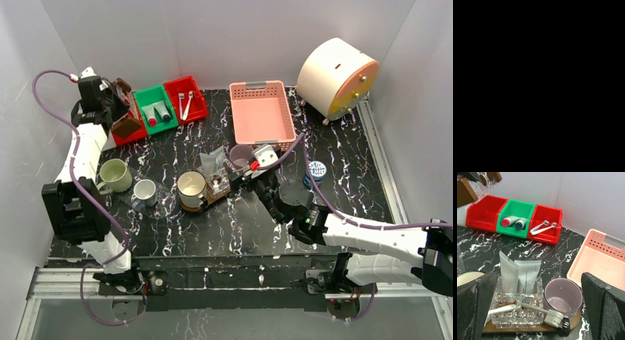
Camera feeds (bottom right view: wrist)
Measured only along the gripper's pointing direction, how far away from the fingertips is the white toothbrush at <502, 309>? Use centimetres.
2.3 centimetres.
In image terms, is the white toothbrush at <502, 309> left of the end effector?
Yes.
